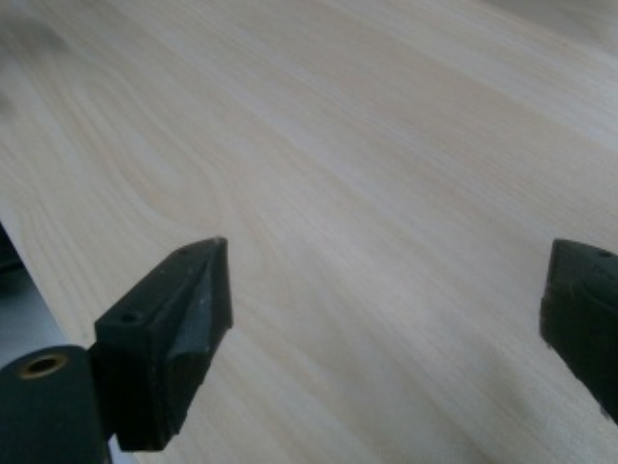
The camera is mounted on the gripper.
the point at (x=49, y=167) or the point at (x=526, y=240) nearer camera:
The point at (x=526, y=240).
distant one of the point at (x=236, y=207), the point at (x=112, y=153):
The point at (x=112, y=153).
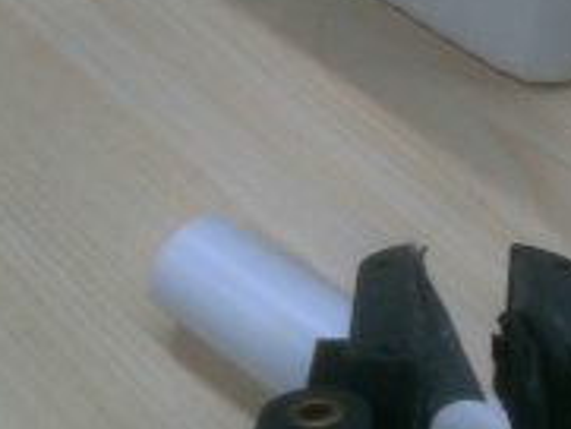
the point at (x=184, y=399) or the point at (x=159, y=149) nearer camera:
The point at (x=184, y=399).
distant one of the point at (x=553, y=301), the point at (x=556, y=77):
The point at (x=556, y=77).
